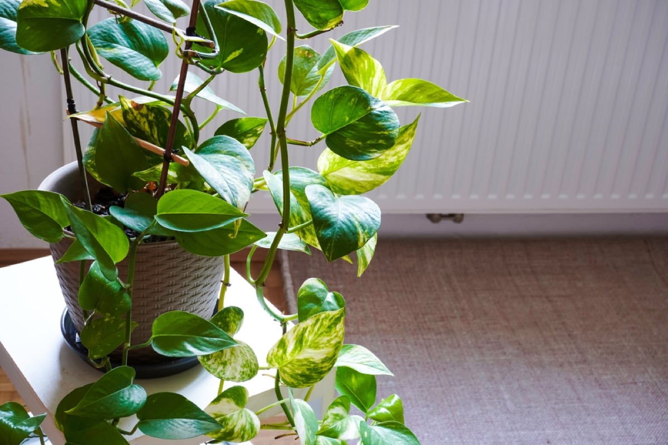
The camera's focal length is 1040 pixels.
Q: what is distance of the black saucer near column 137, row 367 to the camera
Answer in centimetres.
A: 123.2 centimetres
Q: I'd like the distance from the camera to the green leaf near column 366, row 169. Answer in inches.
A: 43.9 inches
